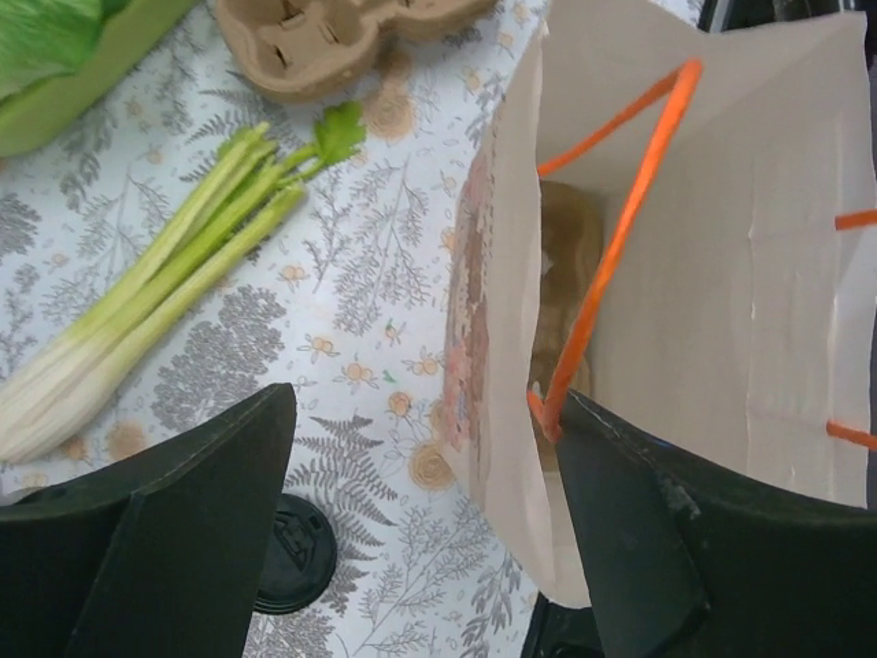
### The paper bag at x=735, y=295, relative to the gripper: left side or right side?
I'd say right.

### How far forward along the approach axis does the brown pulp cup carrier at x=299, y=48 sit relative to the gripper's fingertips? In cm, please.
The brown pulp cup carrier at x=299, y=48 is 35.3 centimetres ahead.

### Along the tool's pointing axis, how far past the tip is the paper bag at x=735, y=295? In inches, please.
Approximately 3.9 inches.

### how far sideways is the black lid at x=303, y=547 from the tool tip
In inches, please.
Something like 3.7 inches left.

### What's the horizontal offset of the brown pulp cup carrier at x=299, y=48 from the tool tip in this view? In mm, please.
Roughly 101 millimetres left for the brown pulp cup carrier at x=299, y=48.

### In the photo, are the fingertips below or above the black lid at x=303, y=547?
The fingertips appear above the black lid at x=303, y=547 in the photo.

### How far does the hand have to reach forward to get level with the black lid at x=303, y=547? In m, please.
Roughly 0.054 metres ahead of the tips.

